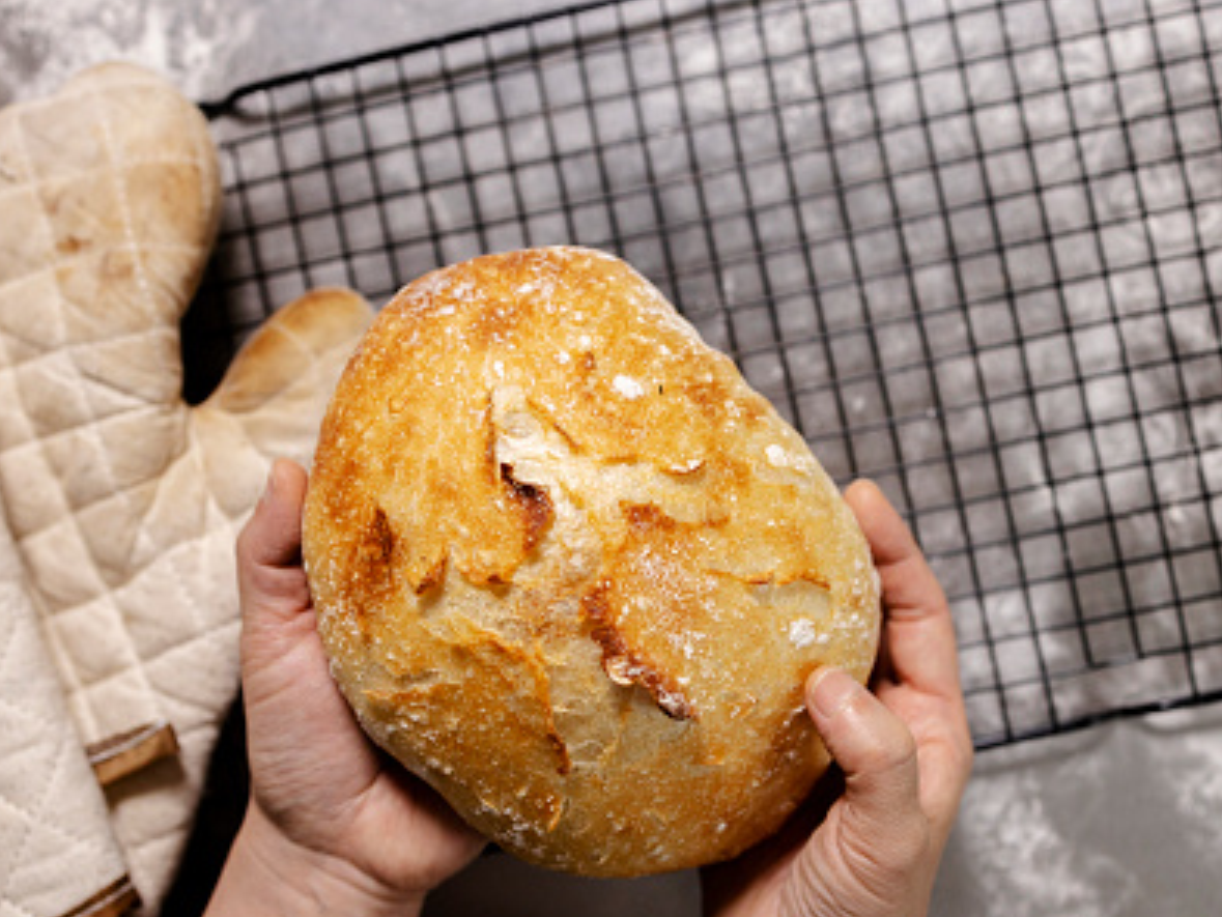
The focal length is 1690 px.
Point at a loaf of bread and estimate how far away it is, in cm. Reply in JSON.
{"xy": [576, 567], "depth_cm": 45.3}
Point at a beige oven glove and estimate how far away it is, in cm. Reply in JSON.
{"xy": [125, 430], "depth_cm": 61.1}
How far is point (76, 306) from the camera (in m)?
0.61
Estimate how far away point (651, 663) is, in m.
0.46
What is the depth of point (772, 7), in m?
0.66
